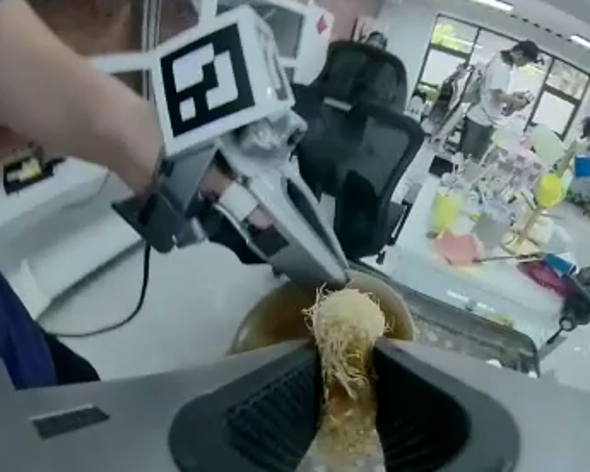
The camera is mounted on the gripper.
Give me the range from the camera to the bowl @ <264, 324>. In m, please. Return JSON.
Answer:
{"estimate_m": 0.187}
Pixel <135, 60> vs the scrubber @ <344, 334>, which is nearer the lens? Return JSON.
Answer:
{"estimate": "scrubber @ <344, 334>"}
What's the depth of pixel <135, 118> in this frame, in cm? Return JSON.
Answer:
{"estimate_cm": 15.7}
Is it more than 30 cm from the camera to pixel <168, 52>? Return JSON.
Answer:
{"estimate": false}
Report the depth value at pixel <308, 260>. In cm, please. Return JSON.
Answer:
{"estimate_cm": 16.8}
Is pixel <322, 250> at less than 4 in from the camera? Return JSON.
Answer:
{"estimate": false}
